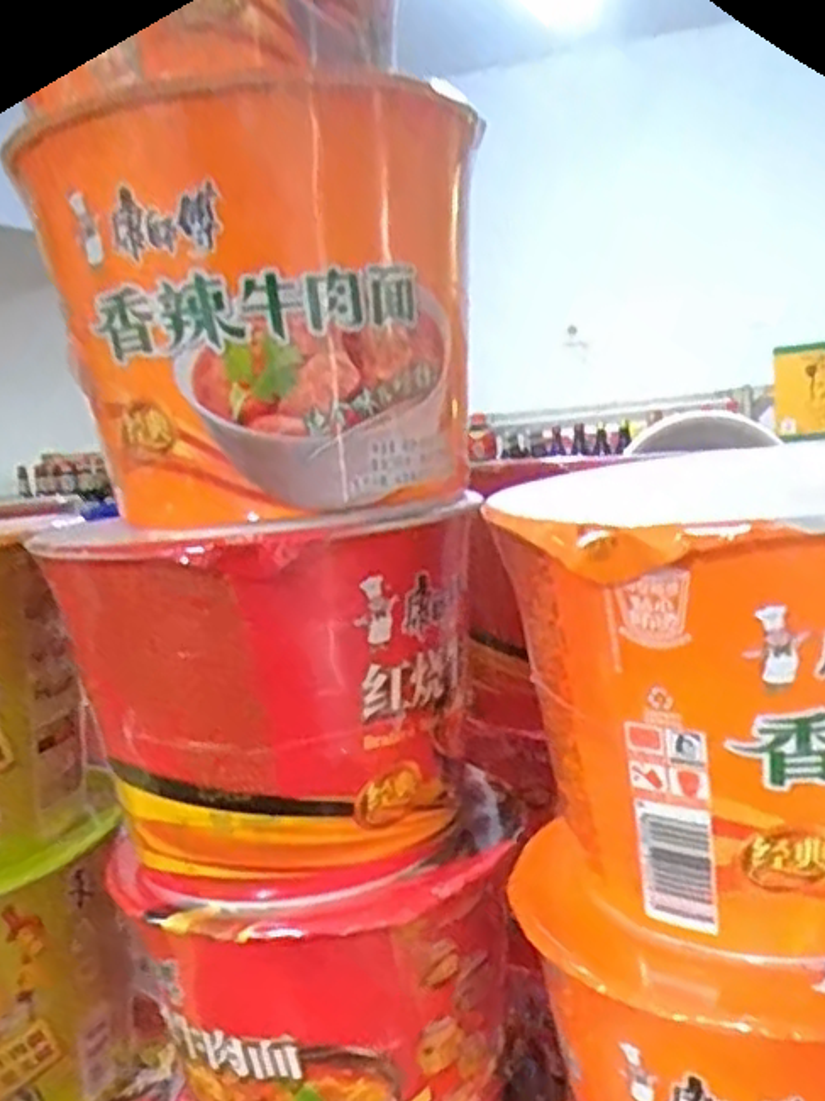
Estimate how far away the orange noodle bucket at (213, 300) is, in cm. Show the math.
Edges: (2, 156), (473, 156)
Real size ≈ 13.4 cm
Apparent size = 473 - 2 = 471 px
Focal length ≈ 960 px
Distance from the camera = focal length * real size / apparent size = 960 * 13.4 / 471 = 27.3 cm
